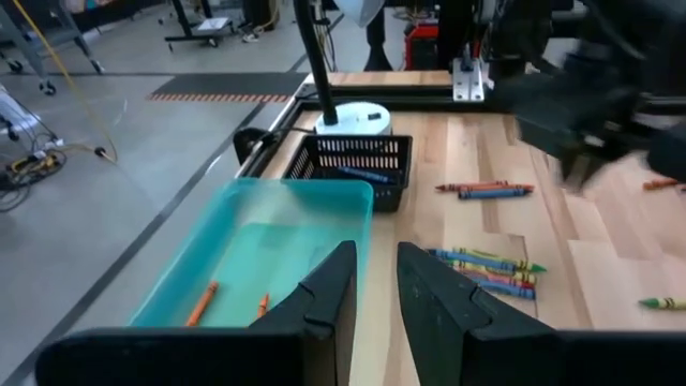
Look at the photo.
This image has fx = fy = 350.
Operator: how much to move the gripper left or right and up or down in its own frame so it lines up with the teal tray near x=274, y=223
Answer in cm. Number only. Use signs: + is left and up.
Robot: 10.2, -12.9
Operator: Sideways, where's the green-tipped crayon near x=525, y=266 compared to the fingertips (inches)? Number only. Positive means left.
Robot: -6.8
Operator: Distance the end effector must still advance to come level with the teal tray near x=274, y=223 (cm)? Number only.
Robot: 30.9
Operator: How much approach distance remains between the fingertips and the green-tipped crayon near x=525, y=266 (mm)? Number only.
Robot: 210
